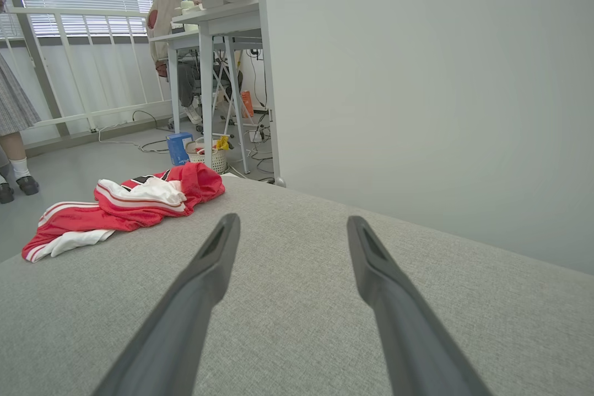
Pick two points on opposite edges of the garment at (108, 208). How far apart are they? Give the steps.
True span ~ 28.7 cm
Edges: (37, 230), (219, 175)
Span in the image = sqrt((219 - 37)**2 + (230 - 175)**2) = 190 px
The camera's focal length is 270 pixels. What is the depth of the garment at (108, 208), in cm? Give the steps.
Depth = focal length * true span / span in the image = 270 * 28.7 / 190 = 40.8 cm
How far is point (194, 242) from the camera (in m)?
0.372
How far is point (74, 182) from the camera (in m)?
1.671
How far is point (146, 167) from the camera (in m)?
1.807
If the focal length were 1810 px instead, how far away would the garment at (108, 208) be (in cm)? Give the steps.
Depth = focal length * true span / span in the image = 1810 * 28.7 / 190 = 273.4 cm
